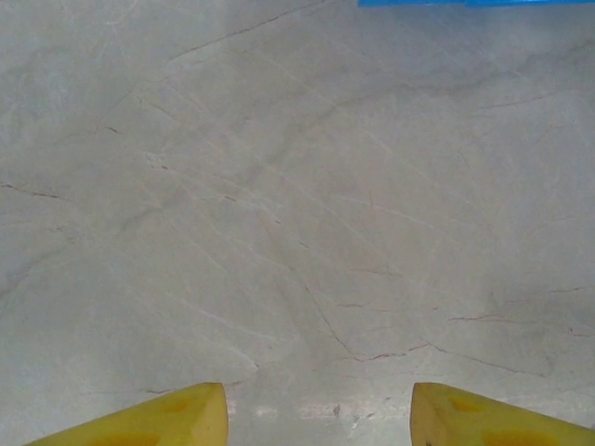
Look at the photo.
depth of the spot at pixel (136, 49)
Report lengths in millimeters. around 197 millimeters
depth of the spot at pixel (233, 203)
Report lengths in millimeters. around 203 millimeters
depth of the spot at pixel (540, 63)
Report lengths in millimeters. around 193 millimeters
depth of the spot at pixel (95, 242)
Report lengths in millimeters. around 206 millimeters
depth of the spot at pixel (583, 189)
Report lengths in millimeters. around 198 millimeters
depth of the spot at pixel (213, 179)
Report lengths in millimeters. around 202 millimeters
